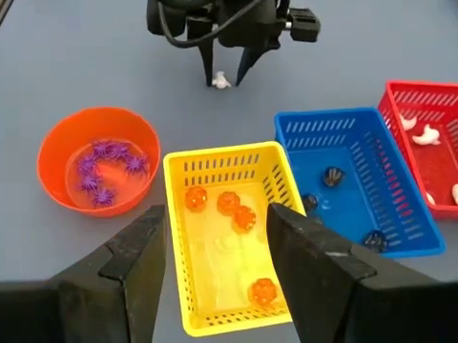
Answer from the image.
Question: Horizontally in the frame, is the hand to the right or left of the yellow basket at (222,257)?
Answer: Left

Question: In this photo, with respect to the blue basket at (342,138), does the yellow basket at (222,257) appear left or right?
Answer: Left

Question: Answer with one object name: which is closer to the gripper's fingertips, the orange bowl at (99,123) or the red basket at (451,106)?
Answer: The orange bowl

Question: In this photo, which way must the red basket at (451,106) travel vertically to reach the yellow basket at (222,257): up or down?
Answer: Down

